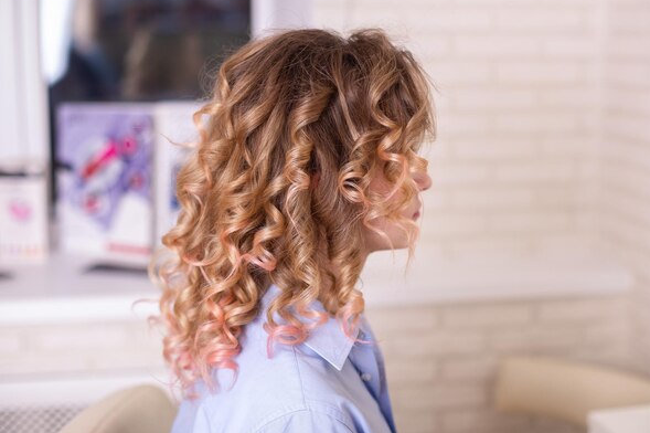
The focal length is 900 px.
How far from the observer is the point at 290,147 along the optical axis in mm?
1210

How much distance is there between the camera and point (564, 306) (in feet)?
7.78

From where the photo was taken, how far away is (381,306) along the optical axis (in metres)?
2.25

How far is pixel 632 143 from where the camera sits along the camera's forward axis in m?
2.26

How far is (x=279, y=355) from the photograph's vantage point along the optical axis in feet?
3.96

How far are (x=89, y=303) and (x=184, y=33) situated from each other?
0.87 m

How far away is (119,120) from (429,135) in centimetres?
130

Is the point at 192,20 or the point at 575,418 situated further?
the point at 192,20

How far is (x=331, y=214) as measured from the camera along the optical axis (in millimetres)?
1257

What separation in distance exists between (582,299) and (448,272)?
1.21 feet

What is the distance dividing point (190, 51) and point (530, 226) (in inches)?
43.0

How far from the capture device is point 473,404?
2.39 meters

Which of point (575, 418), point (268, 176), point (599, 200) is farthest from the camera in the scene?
point (599, 200)

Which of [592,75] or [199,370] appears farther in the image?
[592,75]

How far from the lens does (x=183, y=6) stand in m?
2.57

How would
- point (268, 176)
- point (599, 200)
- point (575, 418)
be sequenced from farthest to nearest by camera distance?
point (599, 200), point (575, 418), point (268, 176)

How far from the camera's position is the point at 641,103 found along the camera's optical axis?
2208 millimetres

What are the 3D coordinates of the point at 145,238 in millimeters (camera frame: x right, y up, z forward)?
(-480, -57, 2398)

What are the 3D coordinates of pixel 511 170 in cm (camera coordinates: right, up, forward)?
(49, 12, 237)

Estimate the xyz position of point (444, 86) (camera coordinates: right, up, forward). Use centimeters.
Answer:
(30, 33, 228)

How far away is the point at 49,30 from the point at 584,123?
4.93 ft

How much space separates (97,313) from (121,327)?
7 cm

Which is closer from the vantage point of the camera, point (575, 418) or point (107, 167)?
point (575, 418)
